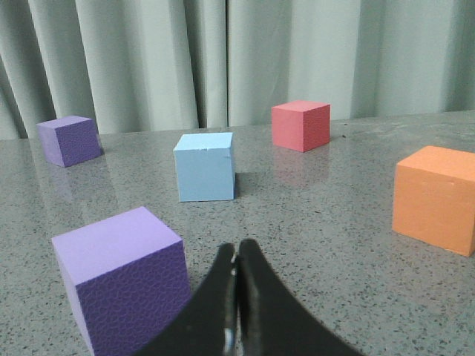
- Is the purple cube at pixel x=122, y=266 to your left, gripper-wise?
- Yes
- The orange cube at pixel x=434, y=179 is on the left or the right of the end effector?
- Right
- Tell me the distance from the viewpoint to the purple cube at pixel x=122, y=266. Use cm.
- Approximately 19.6 centimetres
